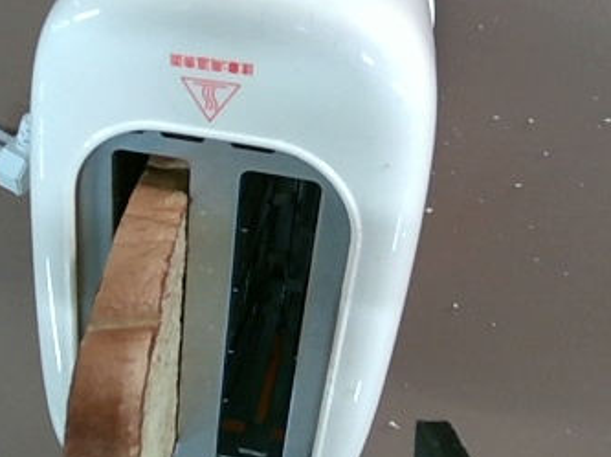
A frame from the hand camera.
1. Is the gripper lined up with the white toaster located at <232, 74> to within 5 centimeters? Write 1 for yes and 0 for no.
0
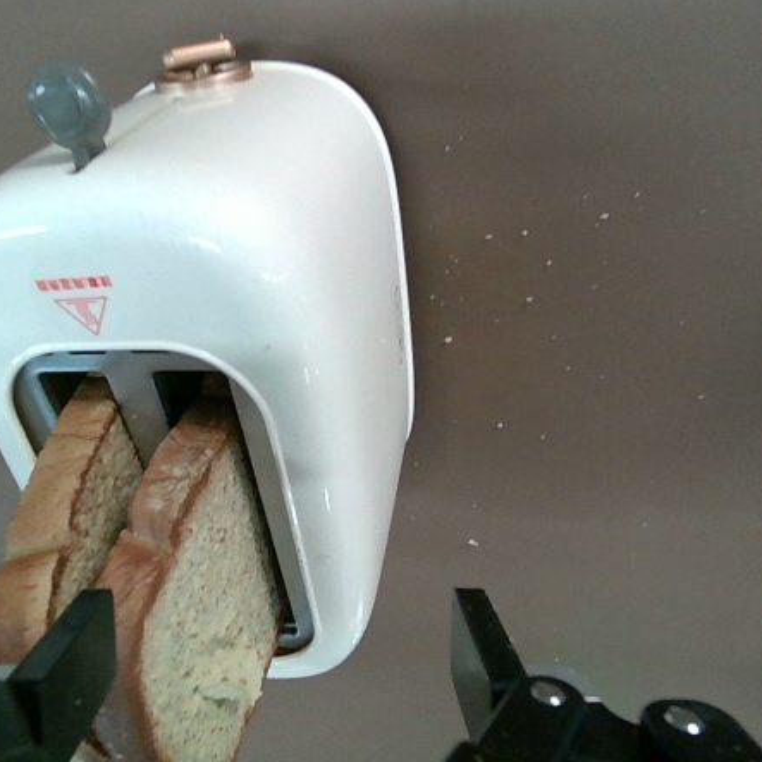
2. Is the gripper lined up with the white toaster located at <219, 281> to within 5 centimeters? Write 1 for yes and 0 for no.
0
